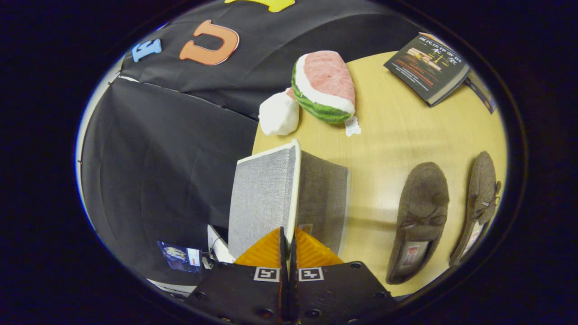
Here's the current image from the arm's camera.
How far from the camera would you say the point at (268, 125) is?
Answer: 42.2 centimetres
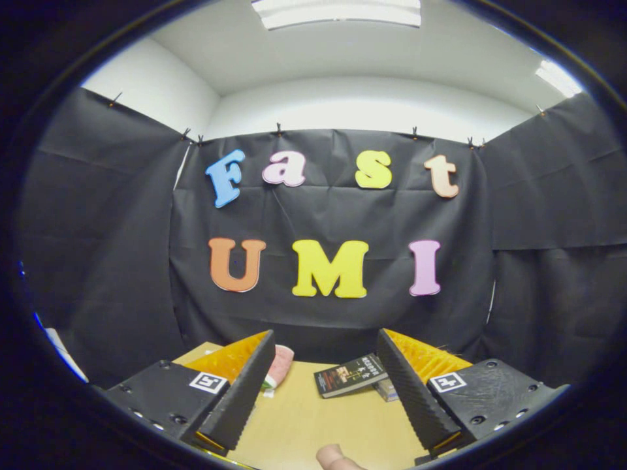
How far from the camera would you say the point at (330, 310) is?
Answer: 93.4 centimetres
